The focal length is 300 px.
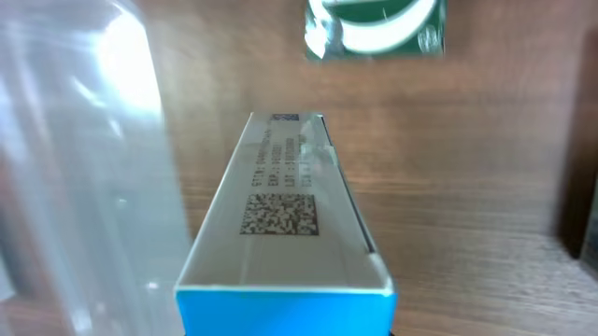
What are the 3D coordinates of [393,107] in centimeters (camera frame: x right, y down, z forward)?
(5.5, -3.3, 16.9)

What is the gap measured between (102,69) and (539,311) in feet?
1.05

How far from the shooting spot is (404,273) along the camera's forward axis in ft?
0.64

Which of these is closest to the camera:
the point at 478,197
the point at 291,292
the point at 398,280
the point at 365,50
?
the point at 291,292

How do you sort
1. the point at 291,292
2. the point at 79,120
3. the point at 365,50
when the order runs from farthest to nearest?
the point at 79,120 → the point at 365,50 → the point at 291,292

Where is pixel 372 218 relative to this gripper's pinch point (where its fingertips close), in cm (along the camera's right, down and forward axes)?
(4.8, -0.2, 9.5)

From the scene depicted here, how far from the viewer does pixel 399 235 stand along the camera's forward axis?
18.8 centimetres

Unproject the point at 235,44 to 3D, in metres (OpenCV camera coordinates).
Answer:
(-0.036, -0.073, 0.181)

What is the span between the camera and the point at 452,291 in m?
0.19

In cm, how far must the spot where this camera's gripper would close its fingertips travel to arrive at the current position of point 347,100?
11.2

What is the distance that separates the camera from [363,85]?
0.17 metres

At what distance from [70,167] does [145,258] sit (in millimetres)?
93

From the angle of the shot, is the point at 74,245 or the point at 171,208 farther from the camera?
the point at 74,245

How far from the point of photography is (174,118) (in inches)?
8.02

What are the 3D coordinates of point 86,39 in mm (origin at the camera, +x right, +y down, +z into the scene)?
(-143, -87, 204)

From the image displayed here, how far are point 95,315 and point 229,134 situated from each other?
0.747ft

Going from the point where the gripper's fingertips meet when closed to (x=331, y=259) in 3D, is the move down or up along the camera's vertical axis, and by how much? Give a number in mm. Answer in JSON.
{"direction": "up", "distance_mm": 20}

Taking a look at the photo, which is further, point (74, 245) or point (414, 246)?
point (74, 245)

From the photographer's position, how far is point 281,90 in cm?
18.2

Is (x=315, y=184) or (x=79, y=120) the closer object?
(x=315, y=184)

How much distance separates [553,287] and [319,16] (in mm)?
201

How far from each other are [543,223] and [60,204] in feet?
1.13

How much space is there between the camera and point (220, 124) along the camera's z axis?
19.7 centimetres

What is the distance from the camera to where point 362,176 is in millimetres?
184

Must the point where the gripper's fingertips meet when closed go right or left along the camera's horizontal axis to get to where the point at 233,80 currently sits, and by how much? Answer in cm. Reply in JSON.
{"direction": "left", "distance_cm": 3.9}

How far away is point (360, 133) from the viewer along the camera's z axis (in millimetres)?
177

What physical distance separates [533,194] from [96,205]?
30.0 centimetres
